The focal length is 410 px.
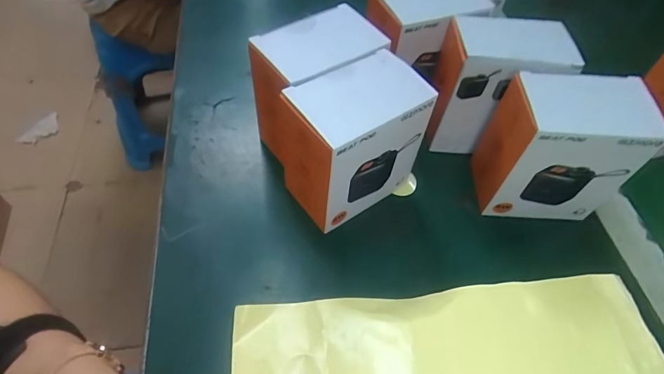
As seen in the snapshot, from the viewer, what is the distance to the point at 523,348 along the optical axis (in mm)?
305

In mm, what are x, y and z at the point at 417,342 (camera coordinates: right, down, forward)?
(62, 111, 296)

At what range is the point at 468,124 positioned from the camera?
389 mm

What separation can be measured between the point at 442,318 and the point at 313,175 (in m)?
0.145

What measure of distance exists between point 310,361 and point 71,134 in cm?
150.9

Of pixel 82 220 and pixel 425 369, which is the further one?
pixel 82 220

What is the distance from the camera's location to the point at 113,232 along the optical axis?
120.3 cm

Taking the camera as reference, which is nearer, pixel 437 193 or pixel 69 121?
pixel 437 193

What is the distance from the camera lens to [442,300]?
1.041ft

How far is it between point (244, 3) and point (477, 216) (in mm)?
474

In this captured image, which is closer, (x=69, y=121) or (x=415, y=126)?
(x=415, y=126)

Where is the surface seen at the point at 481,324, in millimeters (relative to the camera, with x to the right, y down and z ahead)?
(113, 103, 310)

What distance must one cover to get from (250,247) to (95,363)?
0.157 metres

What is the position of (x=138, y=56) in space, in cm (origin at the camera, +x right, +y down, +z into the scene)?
(-51.2, -34.5, 109.0)

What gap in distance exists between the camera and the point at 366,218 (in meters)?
0.379

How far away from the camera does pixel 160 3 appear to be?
2.801 ft

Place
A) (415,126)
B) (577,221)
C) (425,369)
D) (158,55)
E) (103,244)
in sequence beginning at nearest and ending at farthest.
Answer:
(425,369), (415,126), (577,221), (158,55), (103,244)

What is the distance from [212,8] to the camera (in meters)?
0.622

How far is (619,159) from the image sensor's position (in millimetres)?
308

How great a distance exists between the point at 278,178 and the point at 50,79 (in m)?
1.651

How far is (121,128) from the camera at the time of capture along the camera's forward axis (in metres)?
1.302

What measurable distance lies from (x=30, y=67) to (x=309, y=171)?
1867 mm

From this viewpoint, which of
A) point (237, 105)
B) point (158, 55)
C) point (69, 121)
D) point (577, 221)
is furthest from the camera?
point (69, 121)
